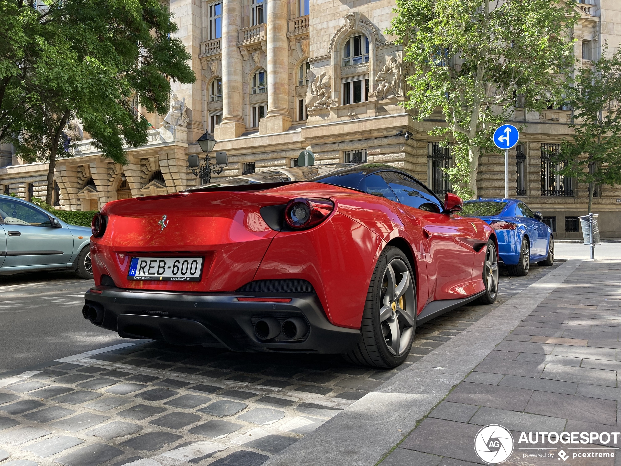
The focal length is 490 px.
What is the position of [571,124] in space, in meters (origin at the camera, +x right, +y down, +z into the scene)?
(14.86, -6.17, 28.00)

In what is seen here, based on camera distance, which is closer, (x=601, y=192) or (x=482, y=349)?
(x=482, y=349)

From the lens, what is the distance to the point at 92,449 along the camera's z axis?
2072 millimetres

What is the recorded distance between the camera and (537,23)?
18.4m

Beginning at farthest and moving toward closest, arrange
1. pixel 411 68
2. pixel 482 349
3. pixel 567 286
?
1. pixel 411 68
2. pixel 567 286
3. pixel 482 349

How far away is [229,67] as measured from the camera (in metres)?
31.6

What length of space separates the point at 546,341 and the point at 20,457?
3.44 metres

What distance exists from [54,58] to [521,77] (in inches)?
684

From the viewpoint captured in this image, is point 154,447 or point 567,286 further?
point 567,286

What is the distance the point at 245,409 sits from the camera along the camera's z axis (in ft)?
8.34

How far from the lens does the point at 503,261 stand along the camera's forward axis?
28.6 ft

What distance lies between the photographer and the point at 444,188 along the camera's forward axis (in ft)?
87.3

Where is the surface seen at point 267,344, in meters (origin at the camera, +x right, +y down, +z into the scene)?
(-0.23, 0.59, 2.60)

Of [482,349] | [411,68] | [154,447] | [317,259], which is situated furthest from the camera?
[411,68]

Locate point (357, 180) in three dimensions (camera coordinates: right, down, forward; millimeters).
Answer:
(332, -372, 3480)

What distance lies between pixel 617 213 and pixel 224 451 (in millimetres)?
32143

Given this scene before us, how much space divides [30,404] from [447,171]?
20.5 metres

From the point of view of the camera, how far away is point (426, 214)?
4059mm

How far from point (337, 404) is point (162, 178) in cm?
3346

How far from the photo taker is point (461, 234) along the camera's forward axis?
15.3 ft

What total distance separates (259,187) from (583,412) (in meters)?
2.13

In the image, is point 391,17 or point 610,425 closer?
point 610,425

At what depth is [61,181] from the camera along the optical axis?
126 ft
